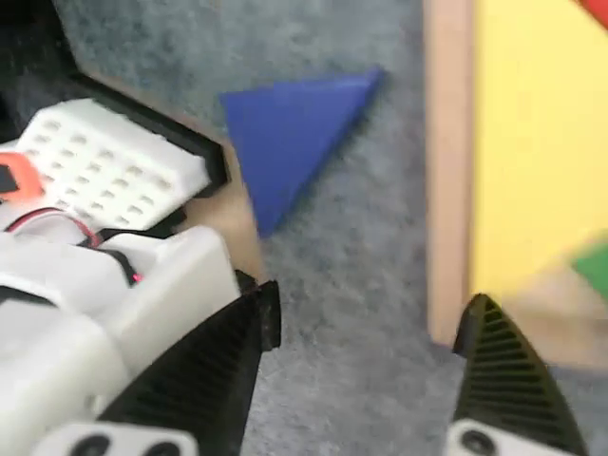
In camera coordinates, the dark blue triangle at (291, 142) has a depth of 12.5 centimeters.
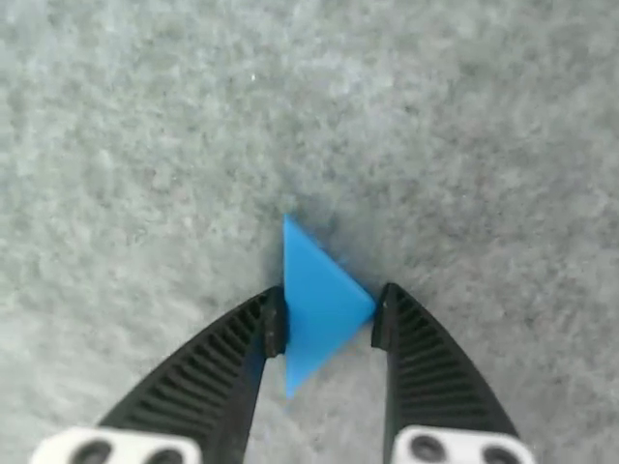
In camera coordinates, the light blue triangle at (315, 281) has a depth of 11.4 centimeters.
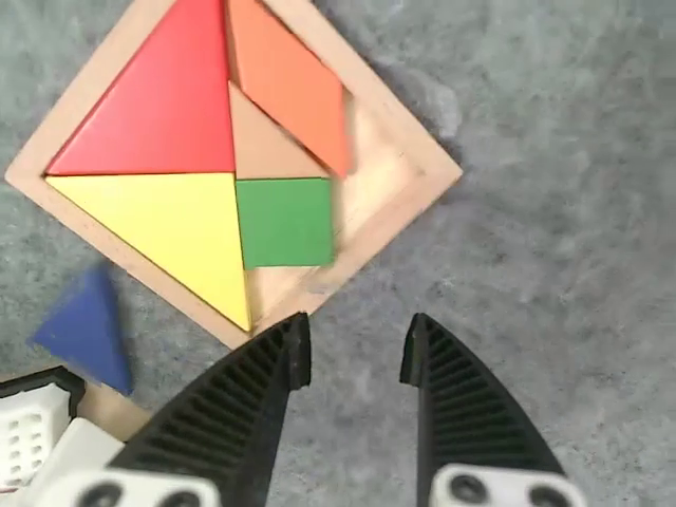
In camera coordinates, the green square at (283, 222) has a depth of 18.4 centimeters.
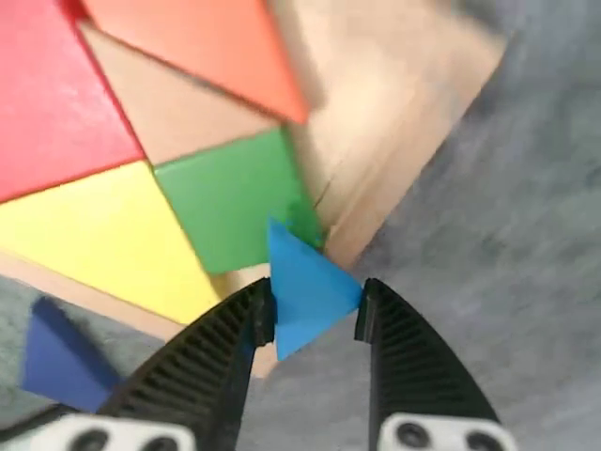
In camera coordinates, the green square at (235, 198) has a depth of 11.2 centimeters.
